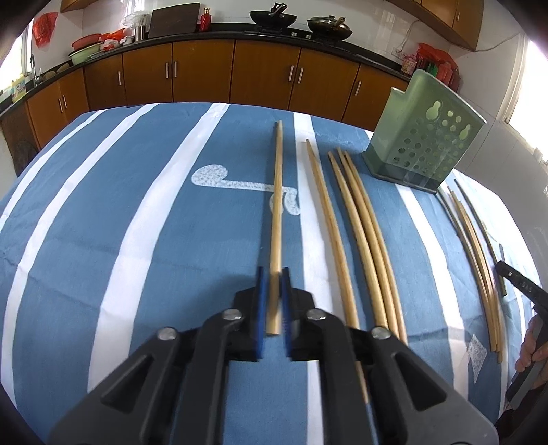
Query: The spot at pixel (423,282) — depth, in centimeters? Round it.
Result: Approx. 15 centimetres.
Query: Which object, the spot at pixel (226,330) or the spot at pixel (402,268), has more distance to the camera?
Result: The spot at pixel (402,268).
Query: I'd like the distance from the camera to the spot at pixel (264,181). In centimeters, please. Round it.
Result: Approx. 19 centimetres.
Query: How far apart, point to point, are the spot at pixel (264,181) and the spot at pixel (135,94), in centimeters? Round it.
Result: Approx. 147 centimetres.
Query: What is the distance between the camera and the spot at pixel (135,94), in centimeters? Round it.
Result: Approx. 99 centimetres.
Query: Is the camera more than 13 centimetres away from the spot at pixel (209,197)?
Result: Yes.
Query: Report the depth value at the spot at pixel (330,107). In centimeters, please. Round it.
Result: Approx. 120 centimetres.
